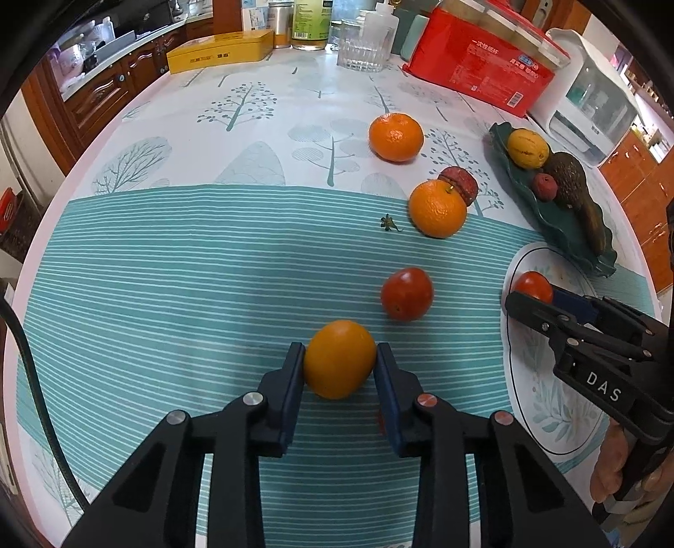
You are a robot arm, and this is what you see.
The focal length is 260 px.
camera depth of the spot at pixel [514, 302]: 141 millimetres.
estimated depth of the small orange-yellow tomato at [339, 358]: 100 millimetres.
the spot at pixel [267, 92] camera range: 235 millimetres.
the spot at pixel [497, 448] z distance from camera: 50 millimetres.
